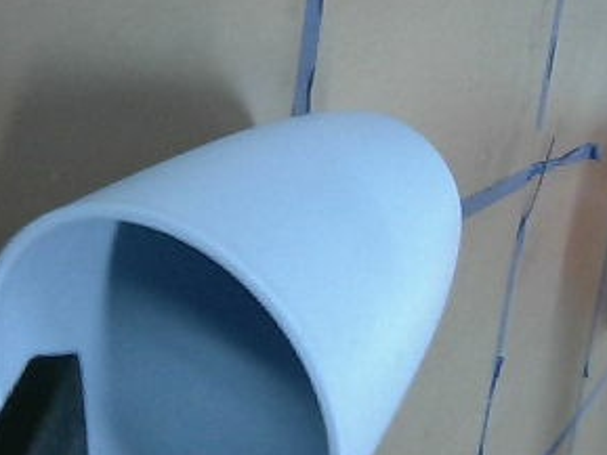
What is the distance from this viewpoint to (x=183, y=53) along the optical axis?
231 millimetres

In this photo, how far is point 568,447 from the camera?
76.1 centimetres

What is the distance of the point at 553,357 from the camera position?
25.59 inches

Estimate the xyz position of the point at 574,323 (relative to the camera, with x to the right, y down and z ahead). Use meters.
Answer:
(0.186, 0.066, 0.686)

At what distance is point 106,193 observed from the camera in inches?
7.04

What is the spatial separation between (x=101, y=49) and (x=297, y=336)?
0.269 feet

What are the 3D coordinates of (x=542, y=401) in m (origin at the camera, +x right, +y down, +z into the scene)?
(0.156, 0.113, 0.655)

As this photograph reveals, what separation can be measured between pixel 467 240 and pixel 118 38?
262mm

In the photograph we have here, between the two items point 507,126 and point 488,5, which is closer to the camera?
point 488,5

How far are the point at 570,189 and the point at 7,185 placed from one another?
44.6cm

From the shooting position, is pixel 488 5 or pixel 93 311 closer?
pixel 93 311

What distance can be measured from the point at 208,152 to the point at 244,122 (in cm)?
6.3

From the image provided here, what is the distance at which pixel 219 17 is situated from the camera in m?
0.239

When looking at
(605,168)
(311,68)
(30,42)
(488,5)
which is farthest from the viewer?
(605,168)

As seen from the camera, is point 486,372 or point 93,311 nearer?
point 93,311

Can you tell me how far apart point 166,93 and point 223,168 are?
4.9 centimetres

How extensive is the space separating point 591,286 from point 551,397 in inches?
3.41

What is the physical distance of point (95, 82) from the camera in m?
0.208

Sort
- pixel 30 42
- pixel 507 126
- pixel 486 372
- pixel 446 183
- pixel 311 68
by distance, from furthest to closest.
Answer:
pixel 486 372 → pixel 507 126 → pixel 311 68 → pixel 446 183 → pixel 30 42

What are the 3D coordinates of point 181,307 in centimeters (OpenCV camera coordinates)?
(-2.9, 1.9, 23.9)

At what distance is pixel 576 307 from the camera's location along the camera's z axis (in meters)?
0.680

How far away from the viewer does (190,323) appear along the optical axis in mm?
239

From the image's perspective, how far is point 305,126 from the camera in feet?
0.721
